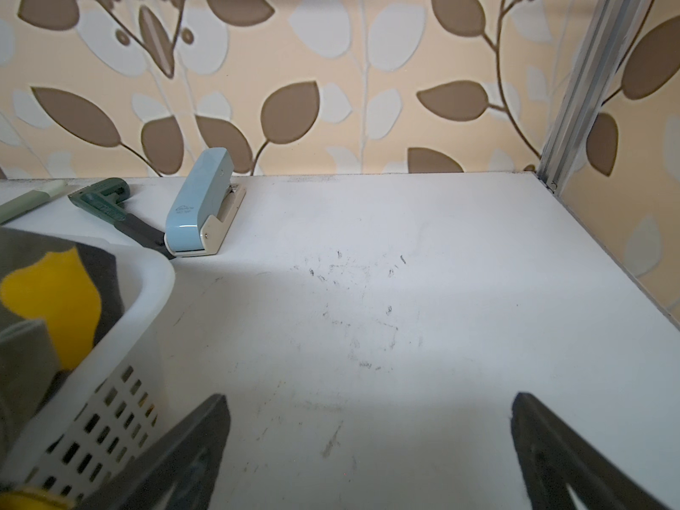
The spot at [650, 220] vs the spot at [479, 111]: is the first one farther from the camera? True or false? false
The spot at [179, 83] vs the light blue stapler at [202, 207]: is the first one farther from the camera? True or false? true
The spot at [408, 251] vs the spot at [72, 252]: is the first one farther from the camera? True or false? true
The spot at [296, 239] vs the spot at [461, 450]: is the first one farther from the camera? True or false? true
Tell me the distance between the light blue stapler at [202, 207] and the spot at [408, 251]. Close to 8.9 inches.
